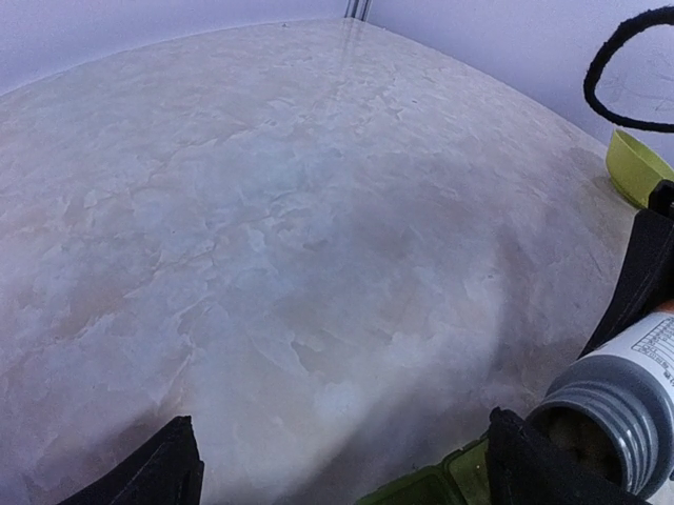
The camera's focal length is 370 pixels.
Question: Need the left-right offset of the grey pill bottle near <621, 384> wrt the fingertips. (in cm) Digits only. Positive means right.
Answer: 7

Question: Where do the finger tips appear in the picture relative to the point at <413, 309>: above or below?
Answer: Below

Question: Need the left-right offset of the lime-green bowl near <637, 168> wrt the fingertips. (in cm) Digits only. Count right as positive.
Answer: 30

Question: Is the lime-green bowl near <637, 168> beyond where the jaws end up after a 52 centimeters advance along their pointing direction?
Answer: No

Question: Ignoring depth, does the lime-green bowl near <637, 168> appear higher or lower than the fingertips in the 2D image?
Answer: Higher

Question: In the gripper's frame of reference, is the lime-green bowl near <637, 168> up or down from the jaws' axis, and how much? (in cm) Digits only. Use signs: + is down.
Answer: -4

